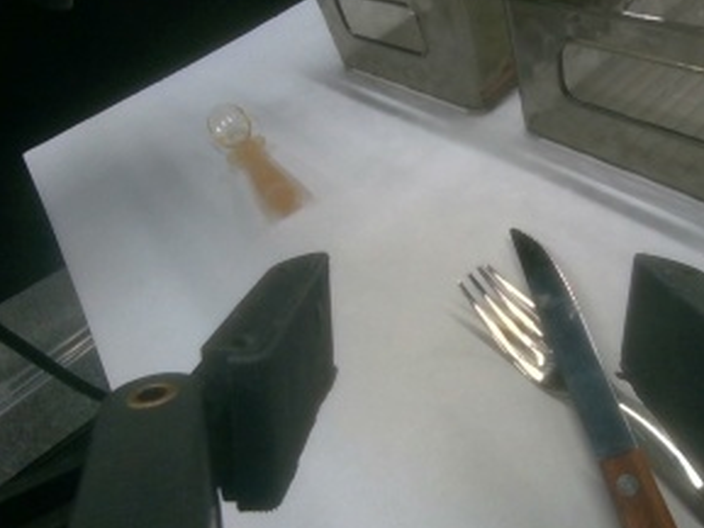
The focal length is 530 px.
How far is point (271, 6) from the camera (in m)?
1.048
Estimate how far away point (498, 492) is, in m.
0.169
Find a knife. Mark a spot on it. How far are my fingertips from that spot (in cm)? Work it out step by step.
Where the fingertips would meet: pixel (472, 283), depth: about 11.2 cm
Knife: pixel (641, 504), depth: about 14.6 cm
Ahead = object depth - fingertip depth = 14.6 - 11.2 = 3.4 cm
Right of the fingertips: about 5.0 cm
Down from the fingertips: about 6.3 cm
Total distance = sqrt(ahead^2 + right^2 + down^2) = sqrt(3.4^2 + 5.0^2 + 6.3^2) = 8.7 cm
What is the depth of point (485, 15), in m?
0.272
